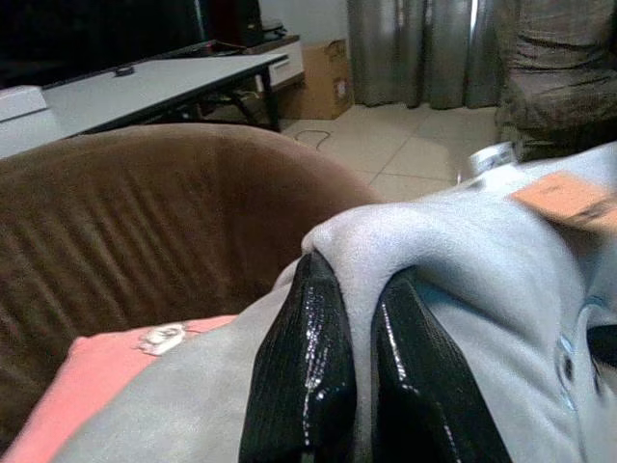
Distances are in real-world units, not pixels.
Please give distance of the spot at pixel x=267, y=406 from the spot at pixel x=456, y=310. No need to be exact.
About 56 mm apart.

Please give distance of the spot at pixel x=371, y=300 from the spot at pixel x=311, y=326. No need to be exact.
About 14 mm apart.

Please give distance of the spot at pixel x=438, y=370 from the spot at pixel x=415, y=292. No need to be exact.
About 16 mm apart.

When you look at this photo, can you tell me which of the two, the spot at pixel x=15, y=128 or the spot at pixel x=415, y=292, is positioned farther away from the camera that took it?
I'd go with the spot at pixel x=15, y=128.

